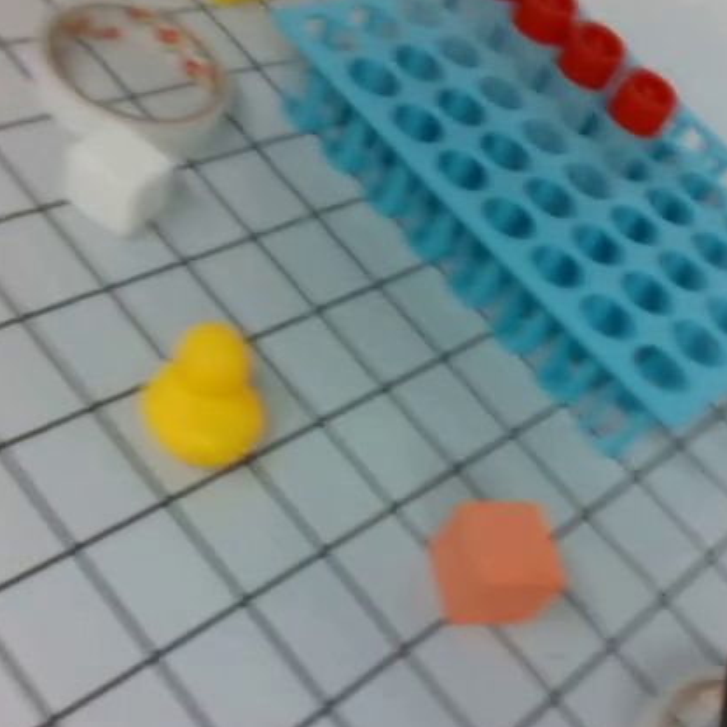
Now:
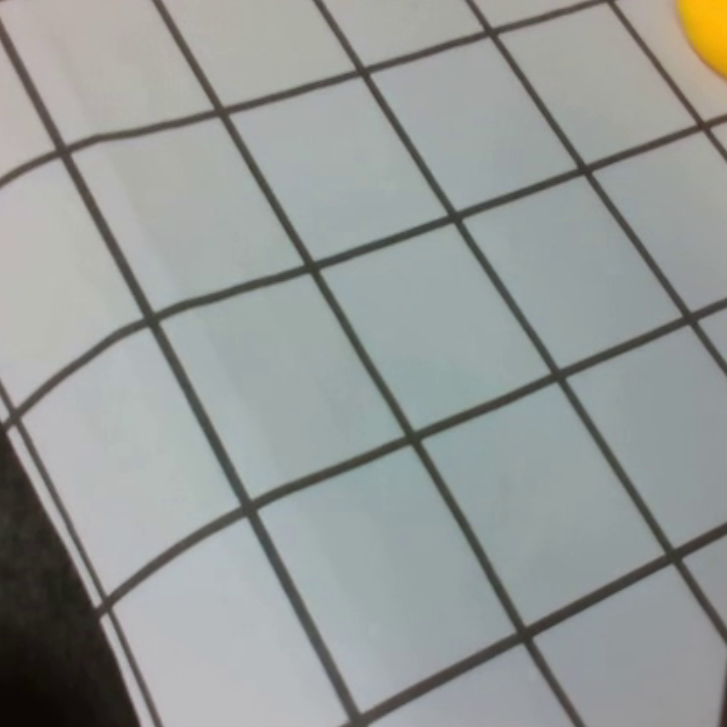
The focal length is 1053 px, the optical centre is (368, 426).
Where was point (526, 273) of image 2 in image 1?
[27, 641]
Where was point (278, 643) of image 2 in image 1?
out of view
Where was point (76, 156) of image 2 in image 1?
out of view
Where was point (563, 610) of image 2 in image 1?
out of view
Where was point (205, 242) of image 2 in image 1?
out of view
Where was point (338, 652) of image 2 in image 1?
out of view
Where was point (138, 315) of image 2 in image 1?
out of view
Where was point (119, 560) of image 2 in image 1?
out of view
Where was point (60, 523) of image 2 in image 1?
out of view
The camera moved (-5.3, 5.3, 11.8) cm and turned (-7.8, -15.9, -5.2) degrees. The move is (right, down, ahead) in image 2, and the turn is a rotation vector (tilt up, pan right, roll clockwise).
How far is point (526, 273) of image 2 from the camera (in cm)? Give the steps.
In image 1: (27, 641)
Lens distortion: small
Corrected for the turn = (27, 641) rotated by (7.8, 15.9, 5.2) degrees = (323, 471)
Parallax in x = 323 − 526 = -203 px
Pixels from centre = 323 − 368 = -45 px
Depth = (focal length × move right − pixels from centre × move ahead) ÷ parallax = (1053 × (-5.3) − (-45) × 11.8) ÷ (-203) = (-5580.9 − (-531)) ÷ (-203) = -5049.9 ÷ (-203) = 24.9 cm
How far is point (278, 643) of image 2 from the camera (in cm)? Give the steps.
In image 1: out of view, so can't triangulate
Estimated depth ≈ 20.8 cm
